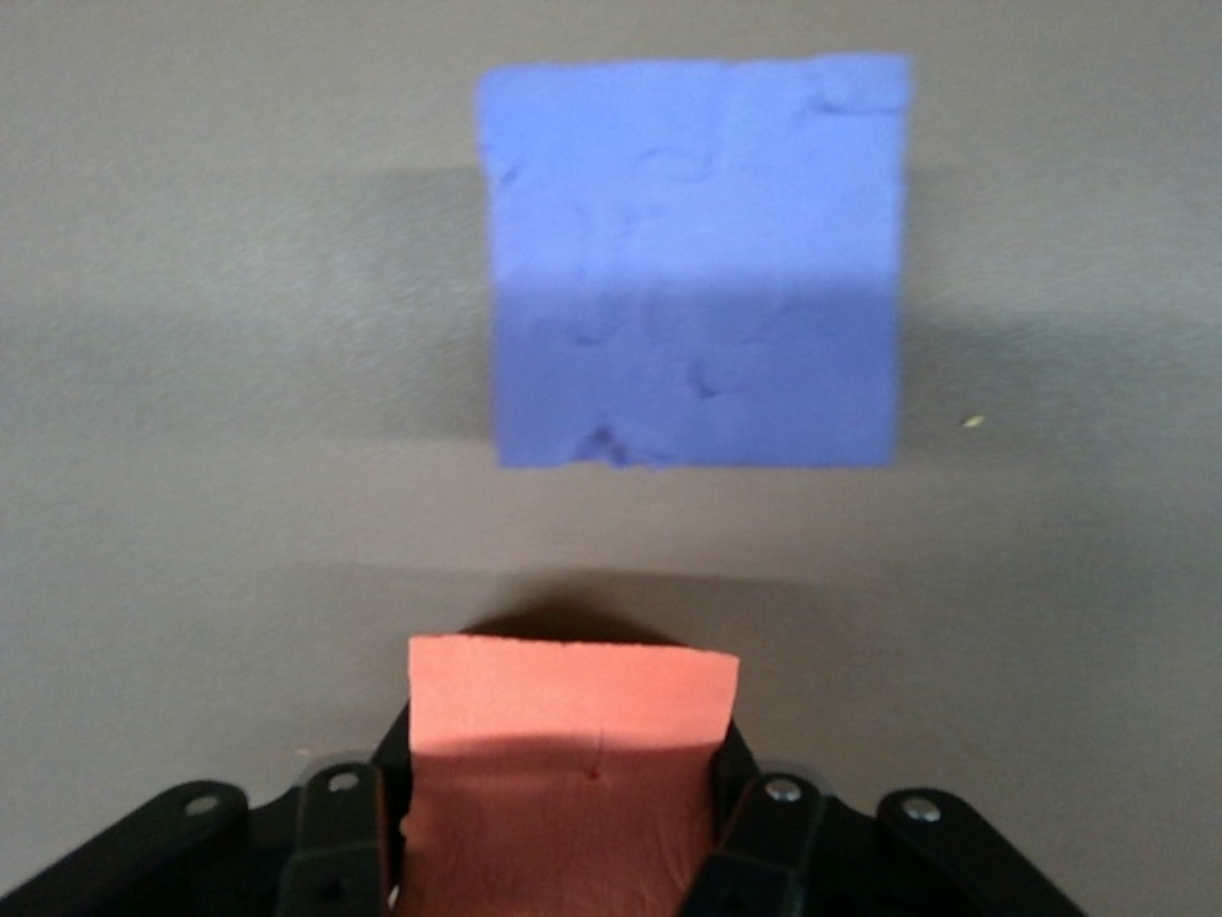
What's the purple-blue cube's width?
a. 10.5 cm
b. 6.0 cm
b. 6.0 cm
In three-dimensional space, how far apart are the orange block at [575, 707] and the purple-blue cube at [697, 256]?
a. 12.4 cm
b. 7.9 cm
b. 7.9 cm
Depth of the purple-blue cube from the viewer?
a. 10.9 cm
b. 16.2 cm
a. 10.9 cm
